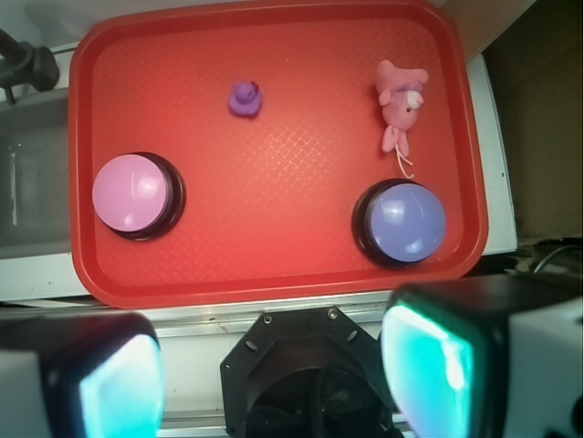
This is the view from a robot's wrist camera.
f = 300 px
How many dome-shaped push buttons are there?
Two

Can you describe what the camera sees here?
A red tray holds a pink dome button, a bluish-purple dome button, a small purple rubber duck and a pink plush toy with a string. Dark gripper parts with glowing blue-green surfaces are at the bottom of the view. A grey basin and part of a tap are visible at the left.

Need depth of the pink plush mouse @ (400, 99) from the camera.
about 28.2 centimeters

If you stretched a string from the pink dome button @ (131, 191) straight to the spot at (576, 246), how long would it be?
about 42.7 centimeters

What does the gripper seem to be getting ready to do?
It seems to be positioned over the tray to press a button or pick up one of the toys, though it isn't clear which.

